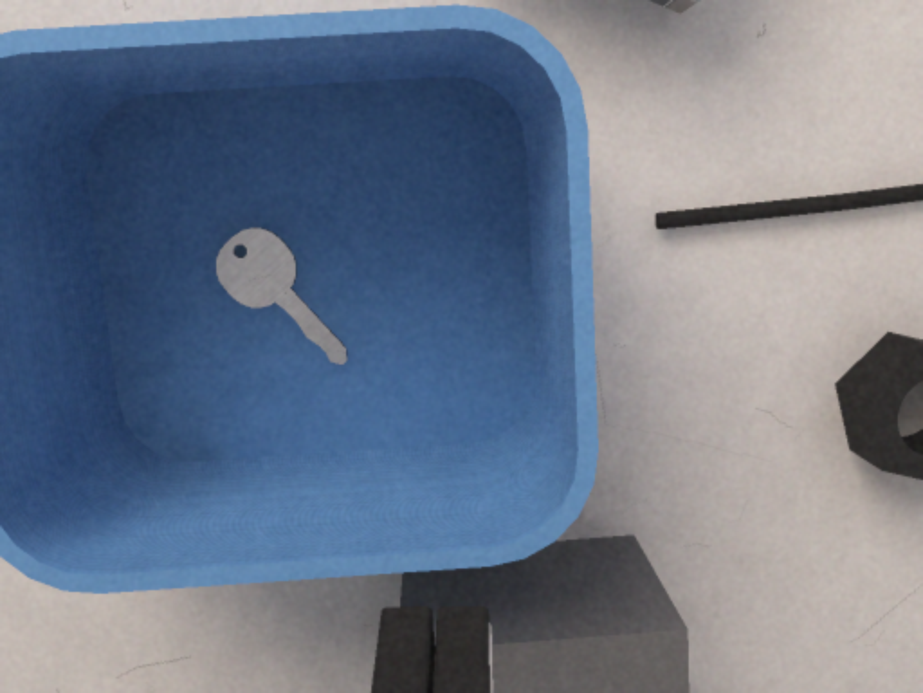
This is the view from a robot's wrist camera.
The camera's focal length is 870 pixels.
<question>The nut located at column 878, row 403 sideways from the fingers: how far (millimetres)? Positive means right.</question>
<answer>+122</answer>
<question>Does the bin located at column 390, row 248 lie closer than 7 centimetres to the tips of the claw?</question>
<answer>no</answer>
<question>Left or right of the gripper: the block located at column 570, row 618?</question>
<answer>right</answer>
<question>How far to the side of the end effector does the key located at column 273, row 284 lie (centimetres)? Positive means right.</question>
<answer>-5.2</answer>
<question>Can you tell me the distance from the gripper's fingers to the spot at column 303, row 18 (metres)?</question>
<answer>0.119</answer>
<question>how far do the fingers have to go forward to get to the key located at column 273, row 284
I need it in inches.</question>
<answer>4.5</answer>
